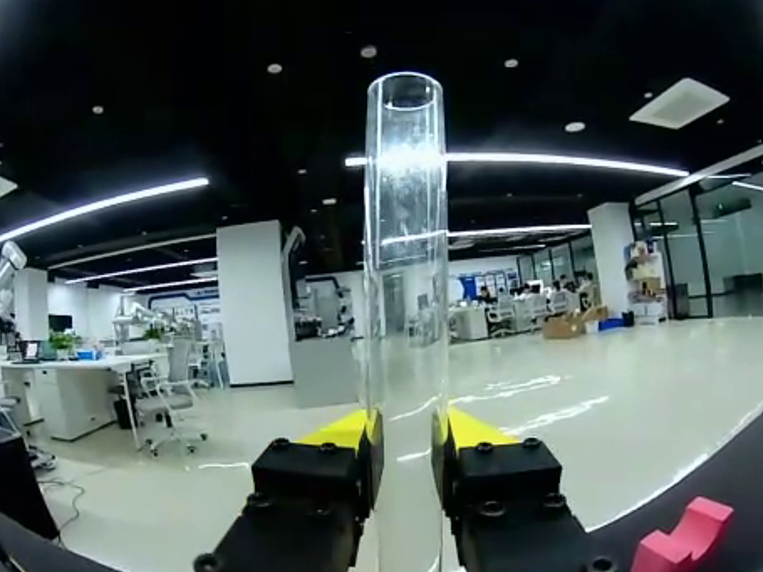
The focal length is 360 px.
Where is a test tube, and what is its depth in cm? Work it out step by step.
Position in the image: (403, 143)
Opposite edges: (366, 371), (446, 371)
Apparent span = 446 - 366 = 80 px
Physical span: about 2.3 cm
Depth = focal length * physical span / apparent span = 360 * 2.3 / 80 = 10.3 cm
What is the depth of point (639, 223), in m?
5.45
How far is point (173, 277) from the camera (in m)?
5.25
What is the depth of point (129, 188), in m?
3.12
